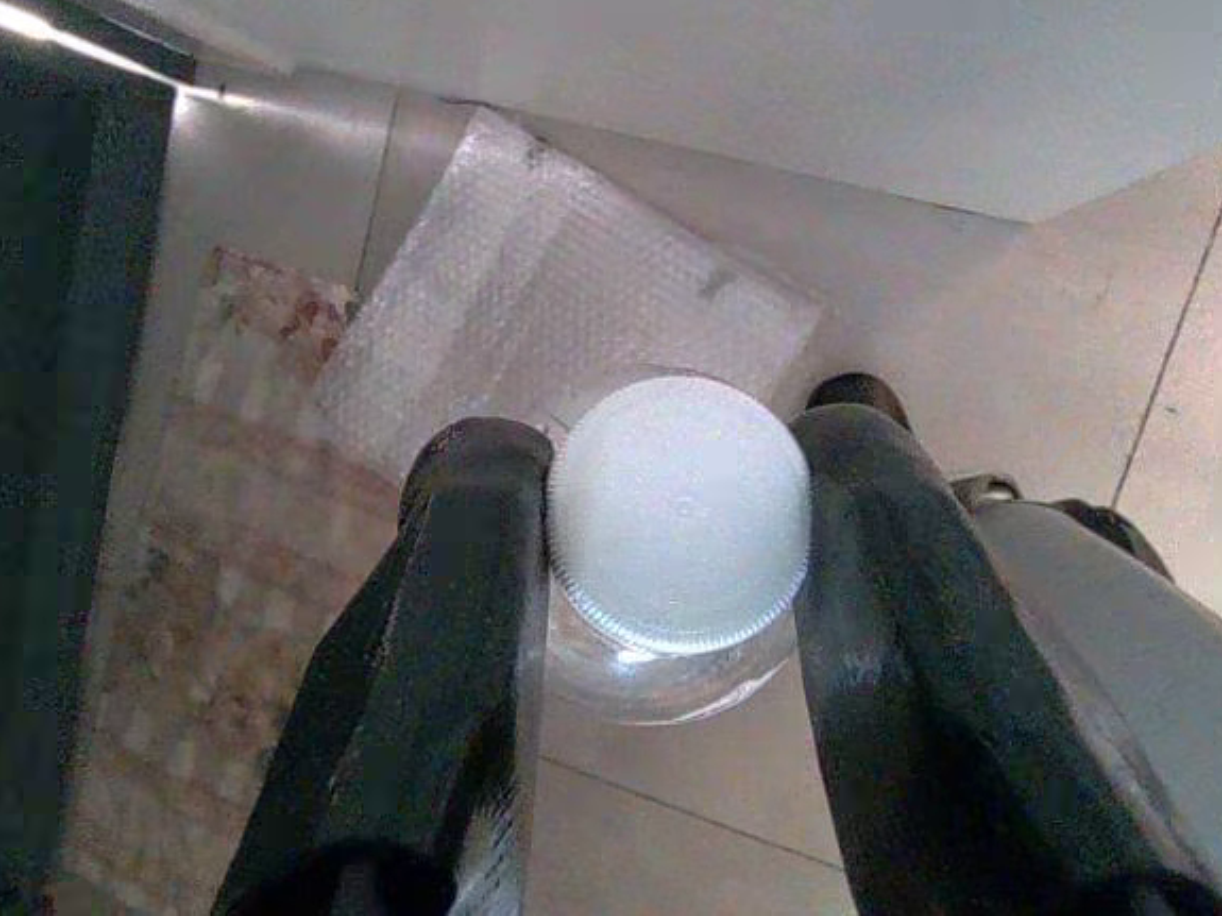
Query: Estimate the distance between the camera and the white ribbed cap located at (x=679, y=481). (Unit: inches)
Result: about 3.4 in
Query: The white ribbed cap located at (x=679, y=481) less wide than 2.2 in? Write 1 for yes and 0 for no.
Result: 1
